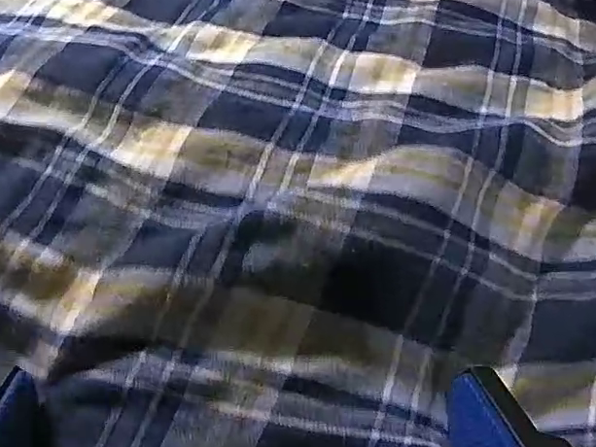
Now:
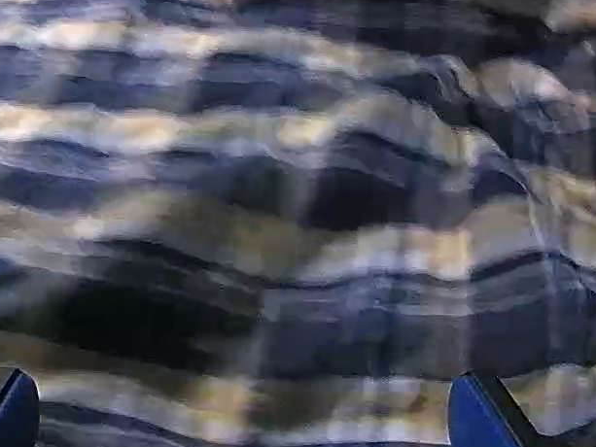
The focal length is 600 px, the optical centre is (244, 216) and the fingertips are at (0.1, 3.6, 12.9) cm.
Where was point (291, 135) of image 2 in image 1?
[535, 101]
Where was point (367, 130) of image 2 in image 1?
out of view
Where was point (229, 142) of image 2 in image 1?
[476, 96]
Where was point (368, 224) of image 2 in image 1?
out of view
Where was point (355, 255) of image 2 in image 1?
out of view
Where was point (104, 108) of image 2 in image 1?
[324, 40]
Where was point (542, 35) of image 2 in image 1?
out of view
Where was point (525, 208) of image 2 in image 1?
out of view
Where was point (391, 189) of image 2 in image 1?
out of view
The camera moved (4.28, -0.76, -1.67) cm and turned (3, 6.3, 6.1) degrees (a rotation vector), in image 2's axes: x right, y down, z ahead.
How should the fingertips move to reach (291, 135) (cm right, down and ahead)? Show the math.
Same point in image 1: (535, 101)
Lens distortion: too large to triangulate
Depth by eye ≈ 16.1 cm
Right of the camera = (x - centre x) * depth / focal length = (291 - 244) * 16.1 / 600 = 1.3 cm
Down from the camera = (y - centre y) * depth / focal length = (135 - 216) * 16.1 / 600 = -2.2 cm
From the fingertips = (right, down, depth) - fingertips = (1.3, -2.2, 16.1) - (0.1, 3.6, 12.9) = (1.2, -5.8, 3.2) cm
Between the fingers? no
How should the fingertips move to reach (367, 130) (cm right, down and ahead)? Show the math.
Same point in image 1: out of view, so can't triangulate
Depth by eye ≈ 15.7 cm
Right of the camera = (x - centre x) * depth / focal length = (367 - 244) * 15.7 / 600 = 3.2 cm
Down from the camera = (y - centre y) * depth / focal length = (130 - 216) * 15.7 / 600 = -2.3 cm
From the fingertips = (right, down, depth) - fingertips = (3.2, -2.3, 15.7) - (0.1, 3.6, 12.9) = (3.1, -5.9, 2.8) cm
Between the fingers? no
